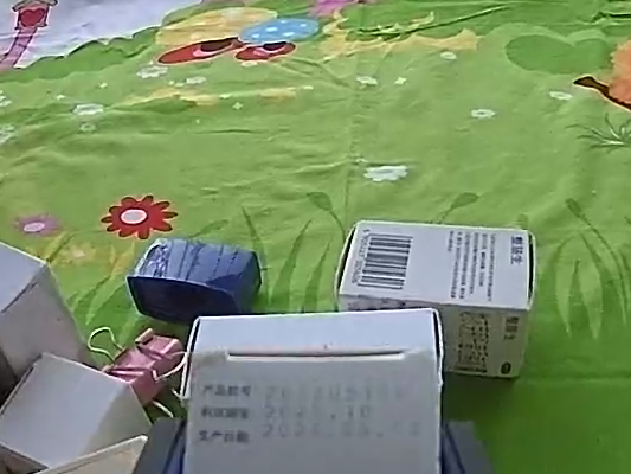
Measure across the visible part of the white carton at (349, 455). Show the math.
Real size ≈ 3.9 cm
Edges: (185, 454), (439, 456)
Size in the image = √((439 - 185)² + (456 - 454)²) = 254 px
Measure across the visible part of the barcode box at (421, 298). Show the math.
Real size ≈ 6.8 cm
Edges: (337, 294), (532, 304)
Size in the image = √((532 - 337)² + (304 - 294)²) = 195 px
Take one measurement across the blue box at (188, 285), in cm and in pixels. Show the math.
Real size ≈ 5.6 cm
Edges: (127, 285), (259, 285)
Size in the image = 259 - 127 = 132 px
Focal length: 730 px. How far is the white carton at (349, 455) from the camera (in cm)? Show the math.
Distance = focal length · real size / size in the image = 730 · 3.9 / 254 = 11.2 cm
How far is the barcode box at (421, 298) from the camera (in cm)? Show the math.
Distance = focal length · real size / size in the image = 730 · 6.8 / 195 = 25.5 cm
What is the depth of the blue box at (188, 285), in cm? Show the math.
Distance = focal length · real size / size in the image = 730 · 5.6 / 132 = 31.0 cm
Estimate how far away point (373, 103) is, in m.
0.41
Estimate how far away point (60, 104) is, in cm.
46.2
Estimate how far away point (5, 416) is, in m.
0.23
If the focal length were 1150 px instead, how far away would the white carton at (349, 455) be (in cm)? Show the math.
Distance = focal length · real size / size in the image = 1150 · 3.9 / 254 = 17.7 cm
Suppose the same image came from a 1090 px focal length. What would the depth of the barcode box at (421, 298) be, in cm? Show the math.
Distance = focal length · real size / size in the image = 1090 · 6.8 / 195 = 38.0 cm
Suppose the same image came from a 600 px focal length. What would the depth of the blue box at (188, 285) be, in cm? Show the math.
Distance = focal length · real size / size in the image = 600 · 5.6 / 132 = 25.5 cm
